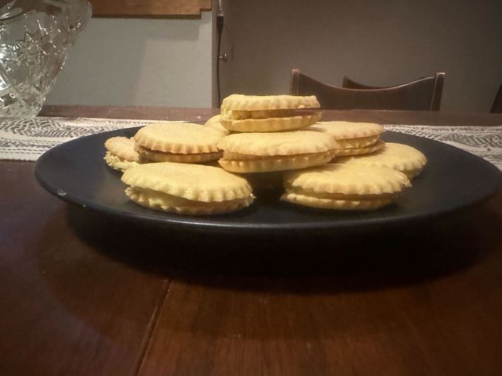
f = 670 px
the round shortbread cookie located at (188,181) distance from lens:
347 millimetres
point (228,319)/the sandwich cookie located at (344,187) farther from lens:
the sandwich cookie located at (344,187)
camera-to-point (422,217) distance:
322 millimetres
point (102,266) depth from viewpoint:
336 millimetres
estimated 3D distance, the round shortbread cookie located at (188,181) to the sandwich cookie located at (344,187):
81 millimetres
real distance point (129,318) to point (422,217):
145 millimetres
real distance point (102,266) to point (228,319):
77 millimetres
